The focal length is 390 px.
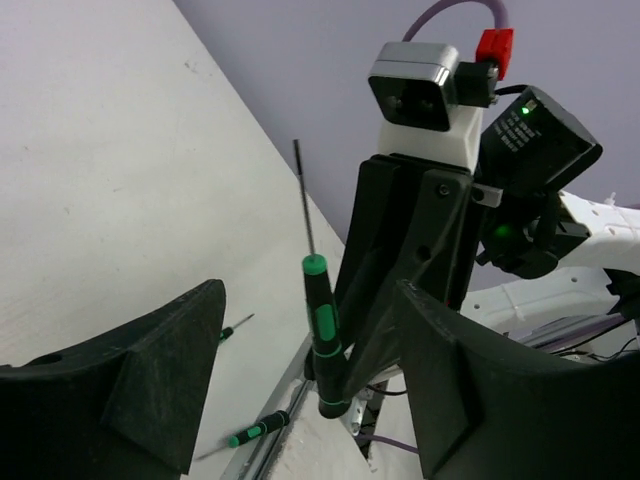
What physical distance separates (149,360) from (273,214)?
541 millimetres

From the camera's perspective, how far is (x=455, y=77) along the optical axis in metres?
0.18

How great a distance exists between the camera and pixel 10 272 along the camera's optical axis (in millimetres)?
280

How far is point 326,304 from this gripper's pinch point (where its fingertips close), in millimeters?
21

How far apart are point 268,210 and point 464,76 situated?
0.46 m

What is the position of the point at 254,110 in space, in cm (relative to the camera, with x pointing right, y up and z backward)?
(-13.7, 27.1, -78.4)

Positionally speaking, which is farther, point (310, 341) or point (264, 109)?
point (264, 109)

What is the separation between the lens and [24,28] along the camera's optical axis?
0.40m

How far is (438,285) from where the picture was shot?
21.7 cm

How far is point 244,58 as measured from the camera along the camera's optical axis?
2.482 feet

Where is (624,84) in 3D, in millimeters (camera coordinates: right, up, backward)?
(452, 240, -578)

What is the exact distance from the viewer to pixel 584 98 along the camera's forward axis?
59.8 cm

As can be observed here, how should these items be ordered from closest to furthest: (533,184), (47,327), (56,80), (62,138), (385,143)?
(385,143) < (533,184) < (47,327) < (62,138) < (56,80)

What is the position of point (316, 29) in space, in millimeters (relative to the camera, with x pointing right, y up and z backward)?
(-11, 393, -706)

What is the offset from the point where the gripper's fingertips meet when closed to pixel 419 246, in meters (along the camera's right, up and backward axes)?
(0.055, 0.016, -0.048)

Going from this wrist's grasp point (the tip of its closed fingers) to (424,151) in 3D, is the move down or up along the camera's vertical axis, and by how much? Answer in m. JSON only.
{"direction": "up", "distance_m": 0.067}

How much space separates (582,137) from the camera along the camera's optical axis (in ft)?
0.74

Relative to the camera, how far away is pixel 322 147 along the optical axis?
0.77 m

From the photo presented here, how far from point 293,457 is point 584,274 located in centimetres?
39.4

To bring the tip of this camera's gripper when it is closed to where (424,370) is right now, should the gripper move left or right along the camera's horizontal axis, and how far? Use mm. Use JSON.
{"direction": "right", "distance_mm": 33}

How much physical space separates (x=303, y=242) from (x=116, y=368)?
58.2 cm

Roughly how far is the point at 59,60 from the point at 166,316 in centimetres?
45.7

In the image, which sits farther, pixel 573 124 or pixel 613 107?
pixel 613 107

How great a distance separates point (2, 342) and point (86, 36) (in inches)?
15.62

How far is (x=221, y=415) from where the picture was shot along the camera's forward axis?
1.184ft

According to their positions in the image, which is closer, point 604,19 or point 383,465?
point 383,465

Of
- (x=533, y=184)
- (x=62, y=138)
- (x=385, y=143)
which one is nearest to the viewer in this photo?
(x=385, y=143)
